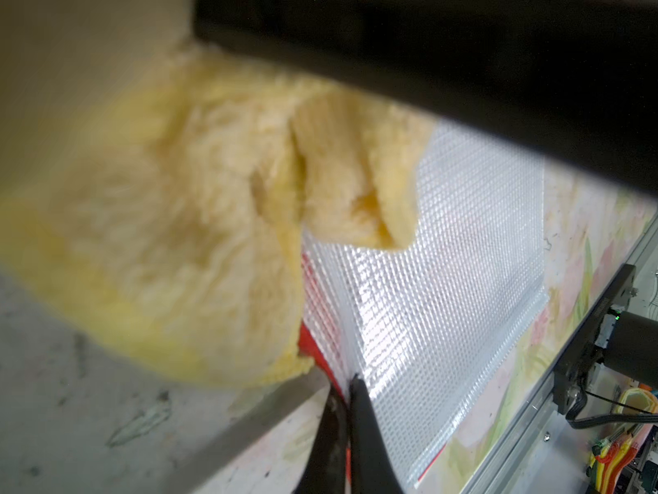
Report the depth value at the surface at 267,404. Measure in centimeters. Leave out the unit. 9.1
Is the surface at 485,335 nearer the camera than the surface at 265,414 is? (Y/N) N
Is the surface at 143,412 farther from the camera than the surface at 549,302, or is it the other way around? surface at 549,302
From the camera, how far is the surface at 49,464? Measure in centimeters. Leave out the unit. 6.6
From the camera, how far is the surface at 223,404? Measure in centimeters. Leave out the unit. 8.3
